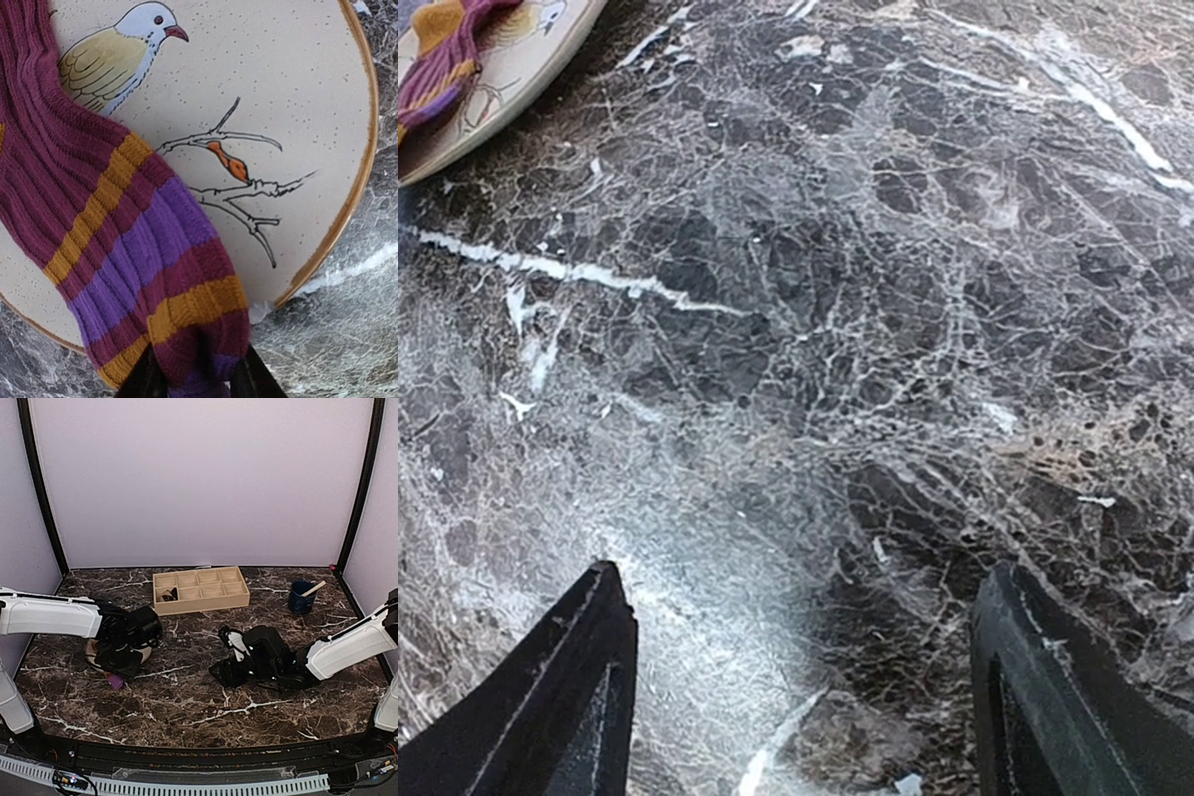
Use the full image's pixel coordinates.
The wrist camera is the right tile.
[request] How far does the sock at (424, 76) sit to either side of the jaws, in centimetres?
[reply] About 19.8 cm left, I think.
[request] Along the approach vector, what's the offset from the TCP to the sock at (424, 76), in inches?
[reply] 8.8 in forward.
